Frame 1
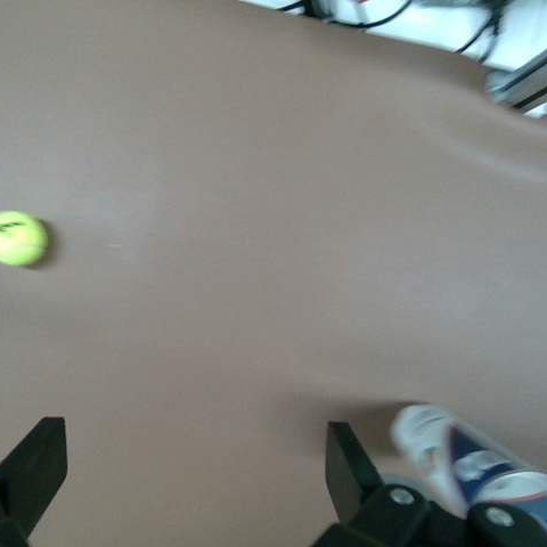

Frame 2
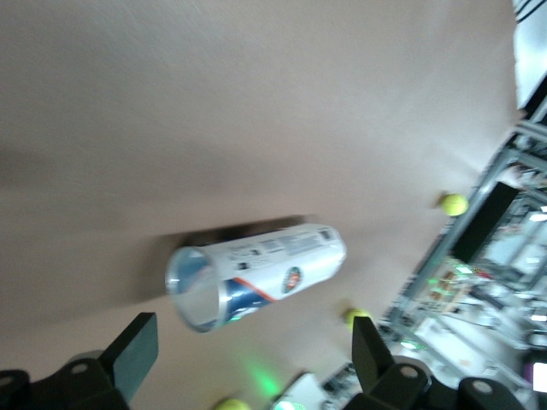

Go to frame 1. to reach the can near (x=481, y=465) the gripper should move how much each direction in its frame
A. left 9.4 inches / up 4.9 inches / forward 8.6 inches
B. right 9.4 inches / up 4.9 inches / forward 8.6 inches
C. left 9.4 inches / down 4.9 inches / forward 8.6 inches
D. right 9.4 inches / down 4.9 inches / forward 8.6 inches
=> D
